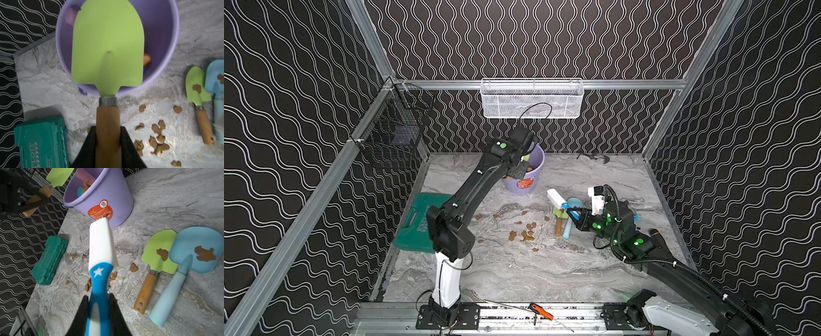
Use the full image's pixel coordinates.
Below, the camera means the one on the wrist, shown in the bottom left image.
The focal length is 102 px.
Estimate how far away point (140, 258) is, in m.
0.28
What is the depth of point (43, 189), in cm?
23.8
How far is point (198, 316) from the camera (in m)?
0.18
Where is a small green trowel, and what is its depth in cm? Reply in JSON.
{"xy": [161, 251], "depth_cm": 25.3}
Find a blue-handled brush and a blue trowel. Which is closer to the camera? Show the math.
Blue-handled brush: at (101, 242), depth ≈ 14.1 cm
Blue trowel: at (193, 237), depth ≈ 21.9 cm
Compare the depths: 14.1 < 21.9
Closer to the camera: blue-handled brush
